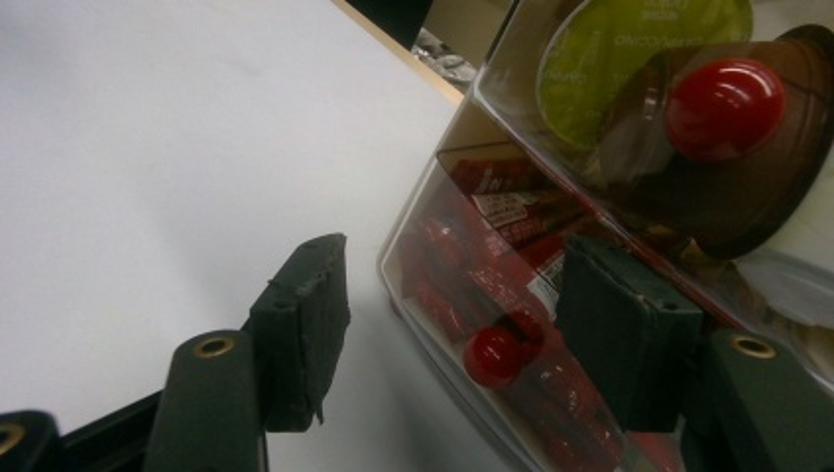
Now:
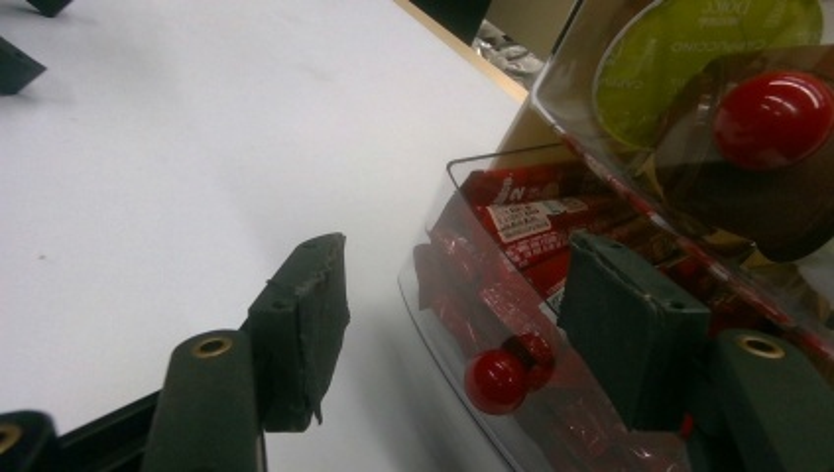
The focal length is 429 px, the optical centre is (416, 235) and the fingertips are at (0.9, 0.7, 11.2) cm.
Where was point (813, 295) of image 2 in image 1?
[750, 292]
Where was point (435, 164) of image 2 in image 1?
[374, 164]
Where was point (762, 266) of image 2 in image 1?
[703, 262]
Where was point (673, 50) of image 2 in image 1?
[616, 43]
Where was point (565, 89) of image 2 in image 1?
[508, 82]
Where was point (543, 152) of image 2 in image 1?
[491, 150]
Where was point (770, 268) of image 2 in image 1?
[710, 264]
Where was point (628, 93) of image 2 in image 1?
[572, 87]
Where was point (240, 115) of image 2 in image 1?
[157, 108]
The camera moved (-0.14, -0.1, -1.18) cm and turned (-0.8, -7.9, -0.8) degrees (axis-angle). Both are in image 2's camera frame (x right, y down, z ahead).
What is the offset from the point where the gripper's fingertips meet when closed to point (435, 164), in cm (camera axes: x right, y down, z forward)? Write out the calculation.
Same point in image 1: (374, 164)
Lens distortion: small
With the camera's turn undone = (374, 164) rotated by (0.8, 7.9, 0.8) degrees = (434, 158)
Shift in y = 158 − 164 = -6 px, too small to triangulate
Estimated depth ≈ 28.7 cm
Right of the camera = (x − centre x) × depth ÷ focal length = (435 − 416) × 28.7 ÷ 429 = 1.3 cm
Down from the camera = (y − centre y) × depth ÷ focal length = (164 − 235) × 28.7 ÷ 429 = -4.7 cm
From the fingertips = (right, down, depth) − fingertips = (1.3, -4.7, 28.7) − (0.9, 0.7, 11.2) = (0.4, -5.4, 17.5) cm
If I closed now, would that point be between the fingertips? no
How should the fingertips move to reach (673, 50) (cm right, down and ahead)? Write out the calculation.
Same point in image 1: (616, 43)
Lens distortion: small
With the camera's turn undone = (616, 43) rotated by (0.8, 7.9, 0.8) degrees = (698, 23)
Shift in y = 23 − 50 = -27 px
Pixels from centre = 23 − 235 = -212 px
Depth = (focal length × move down − pixels from centre × move ahead) ÷ shift = (429 × (-0.1) − (-212) × (-1.18)) ÷ (-27) = (-42.9 − 250.16) ÷ (-27) = -293.06 ÷ (-27) = 10.9 cm
Right of the camera = (x − centre x) × depth ÷ focal length = (673 − 416) × 10.9 ÷ 429 = 6.5 cm
Down from the camera = (y − centre y) × depth ÷ focal length = (50 − 235) × 10.9 ÷ 429 = -4.7 cm
From the fingertips = (right, down, depth) − fingertips = (6.5, -4.7, 10.9) − (0.9, 0.7, 11.2) = (5.6, -5.4, -0.3) cm
If I closed now, would that point be between the fingertips? no
